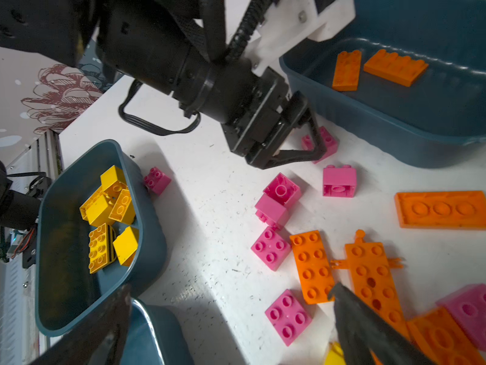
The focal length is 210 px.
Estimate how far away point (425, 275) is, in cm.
18.3
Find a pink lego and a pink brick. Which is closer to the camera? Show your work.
Pink lego: at (287, 314), depth: about 19.2 cm
Pink brick: at (271, 247), depth: about 22.3 cm
Comparison: 19.2 < 22.3
Answer: pink lego
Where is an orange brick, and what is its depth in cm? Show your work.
Location: (447, 209)
Edge pixels: (445, 192), (445, 228)
Apparent size = 228 - 192 = 36 px
Real size: about 3.2 cm
Distance from the camera = focal length * real size / apparent size = 210 * 3.2 / 36 = 18.7 cm
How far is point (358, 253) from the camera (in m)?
0.191
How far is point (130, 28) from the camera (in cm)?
12.8
